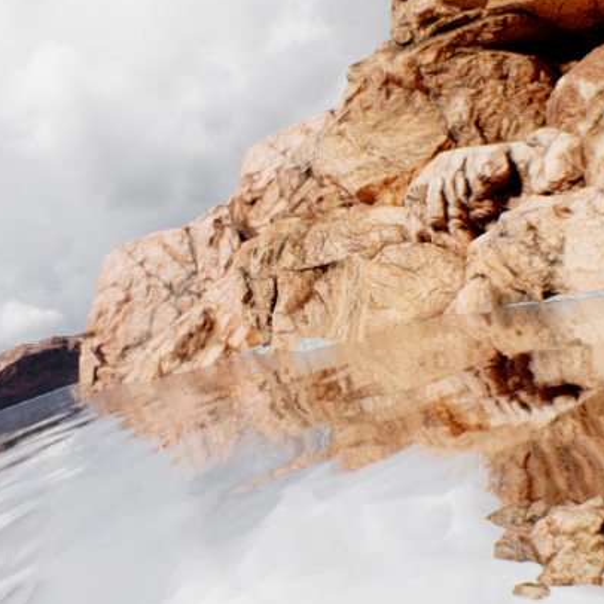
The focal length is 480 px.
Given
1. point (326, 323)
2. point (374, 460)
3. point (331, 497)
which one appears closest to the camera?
point (331, 497)

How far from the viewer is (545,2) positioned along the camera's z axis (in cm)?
3832

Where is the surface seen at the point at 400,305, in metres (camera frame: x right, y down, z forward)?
(8.72, 0.21, 44.52)

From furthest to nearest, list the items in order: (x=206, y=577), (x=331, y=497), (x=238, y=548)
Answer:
(x=331, y=497)
(x=238, y=548)
(x=206, y=577)

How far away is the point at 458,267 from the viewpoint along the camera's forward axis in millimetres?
45451

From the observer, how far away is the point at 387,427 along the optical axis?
63.7 ft

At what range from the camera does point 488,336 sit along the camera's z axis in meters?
29.3

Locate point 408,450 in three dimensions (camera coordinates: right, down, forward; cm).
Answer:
(346, 492, 1675)

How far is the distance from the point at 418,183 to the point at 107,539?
39.9 metres

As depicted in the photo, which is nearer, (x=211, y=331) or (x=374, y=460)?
(x=374, y=460)

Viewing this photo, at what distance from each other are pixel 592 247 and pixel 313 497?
87.9 feet

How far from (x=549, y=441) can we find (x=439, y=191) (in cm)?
3286

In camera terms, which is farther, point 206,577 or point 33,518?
point 33,518

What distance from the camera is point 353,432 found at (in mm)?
20195

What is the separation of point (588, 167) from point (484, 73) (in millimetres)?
14627

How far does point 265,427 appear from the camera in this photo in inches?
985

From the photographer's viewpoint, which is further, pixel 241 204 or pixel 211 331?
pixel 241 204

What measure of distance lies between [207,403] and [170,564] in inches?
907

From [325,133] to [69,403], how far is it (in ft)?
191

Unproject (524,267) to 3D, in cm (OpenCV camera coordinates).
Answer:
(1540, -258, 3527)

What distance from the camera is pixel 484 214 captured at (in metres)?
43.6

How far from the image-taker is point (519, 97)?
1707 inches

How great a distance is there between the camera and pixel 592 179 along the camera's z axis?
3385 centimetres
